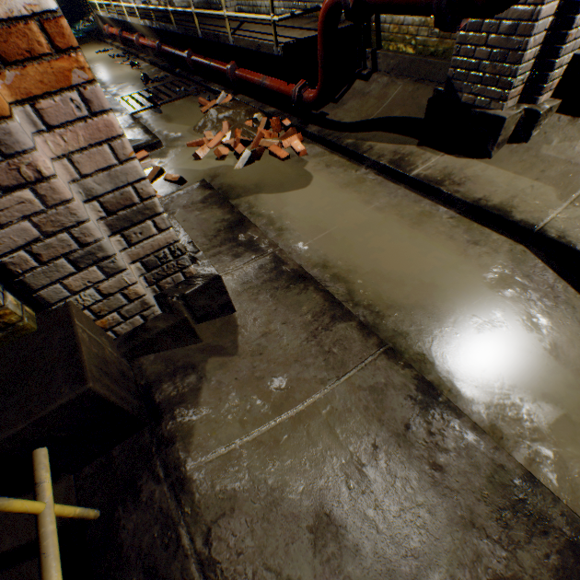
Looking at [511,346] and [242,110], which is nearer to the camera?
[511,346]

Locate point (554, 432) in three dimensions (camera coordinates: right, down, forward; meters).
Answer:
(1.59, 0.85, 1.76)

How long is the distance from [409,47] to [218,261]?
3.91 meters

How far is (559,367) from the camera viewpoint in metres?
1.95

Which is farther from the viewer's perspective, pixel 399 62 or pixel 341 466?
pixel 399 62

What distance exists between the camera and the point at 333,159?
3758 millimetres

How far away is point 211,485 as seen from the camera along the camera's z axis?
3.97 ft

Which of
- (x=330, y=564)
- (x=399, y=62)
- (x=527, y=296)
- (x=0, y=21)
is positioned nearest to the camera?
(x=0, y=21)

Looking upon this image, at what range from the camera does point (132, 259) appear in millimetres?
1542

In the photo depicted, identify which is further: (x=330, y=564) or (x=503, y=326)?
(x=503, y=326)

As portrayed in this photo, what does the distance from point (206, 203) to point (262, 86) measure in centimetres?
271

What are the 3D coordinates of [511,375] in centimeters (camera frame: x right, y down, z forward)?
(145, 56, 192)

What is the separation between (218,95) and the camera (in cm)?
581

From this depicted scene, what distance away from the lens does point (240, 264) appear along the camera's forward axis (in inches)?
97.7

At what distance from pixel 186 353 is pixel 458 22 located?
310cm

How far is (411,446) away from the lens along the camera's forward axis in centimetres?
148

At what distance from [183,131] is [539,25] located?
15.2ft

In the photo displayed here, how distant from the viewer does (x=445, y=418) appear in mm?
1557

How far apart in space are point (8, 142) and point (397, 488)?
1.98 meters

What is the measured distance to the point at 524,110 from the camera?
2794 millimetres

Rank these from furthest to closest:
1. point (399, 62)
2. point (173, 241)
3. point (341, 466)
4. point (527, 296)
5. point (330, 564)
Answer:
point (399, 62) > point (527, 296) > point (173, 241) > point (341, 466) > point (330, 564)

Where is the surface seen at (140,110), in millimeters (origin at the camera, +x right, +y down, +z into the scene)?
(-2950, -3543, 5829)

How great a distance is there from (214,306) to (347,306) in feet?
3.26
